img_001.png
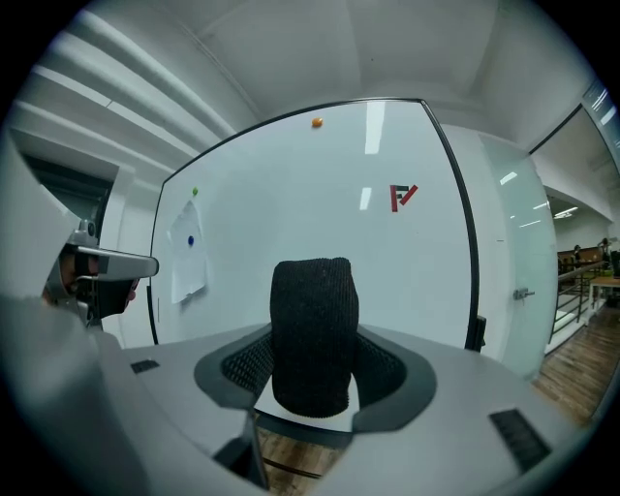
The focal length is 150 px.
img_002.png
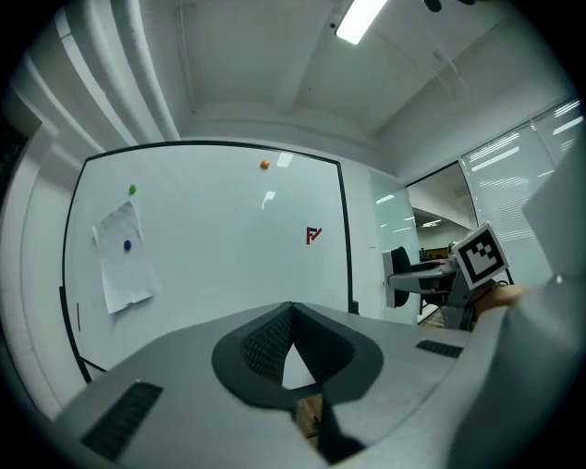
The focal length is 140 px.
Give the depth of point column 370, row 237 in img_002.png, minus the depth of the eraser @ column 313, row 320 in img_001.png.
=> 141 cm.
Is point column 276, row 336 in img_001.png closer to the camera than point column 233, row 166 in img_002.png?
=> Yes.
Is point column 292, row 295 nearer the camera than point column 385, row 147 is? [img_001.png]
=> Yes.
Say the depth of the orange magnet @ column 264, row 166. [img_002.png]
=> 44 cm.
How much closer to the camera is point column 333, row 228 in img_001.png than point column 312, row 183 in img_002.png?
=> 22 cm.
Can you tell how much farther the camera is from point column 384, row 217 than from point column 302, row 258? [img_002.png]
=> 117 cm.
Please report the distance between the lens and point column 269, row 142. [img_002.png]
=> 141 cm.
